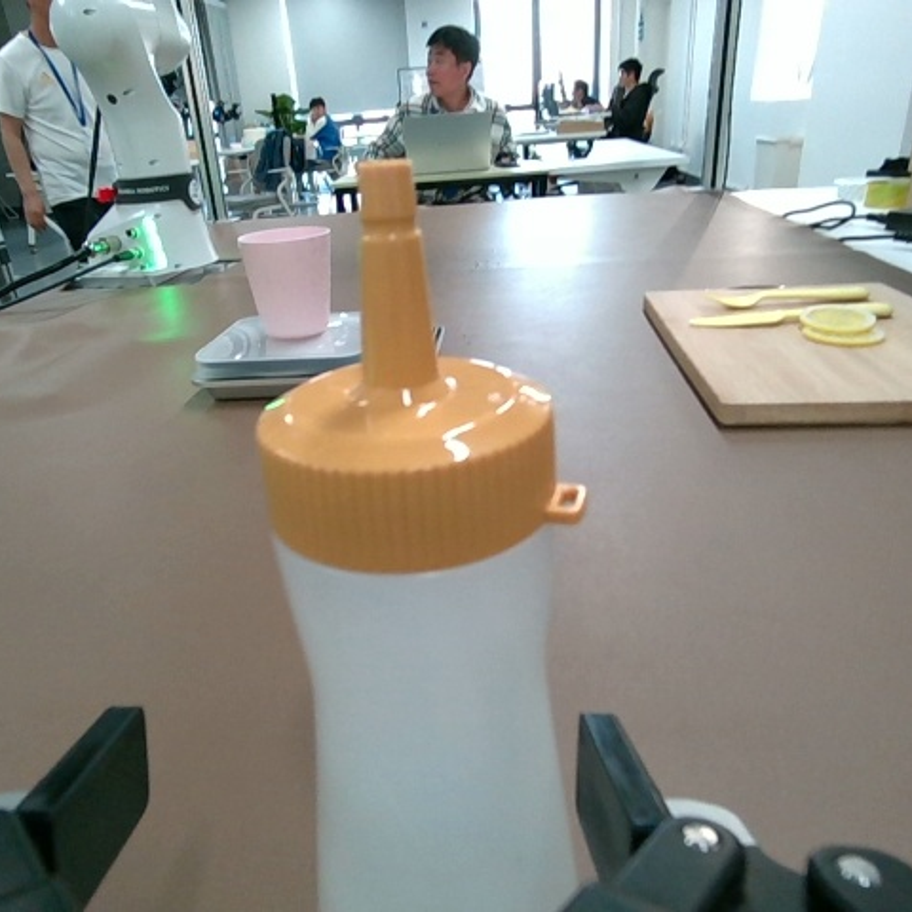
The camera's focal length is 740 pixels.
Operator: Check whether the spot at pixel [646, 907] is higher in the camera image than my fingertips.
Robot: No
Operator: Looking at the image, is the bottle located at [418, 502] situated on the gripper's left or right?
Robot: Right
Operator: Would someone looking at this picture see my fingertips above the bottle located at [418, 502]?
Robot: No
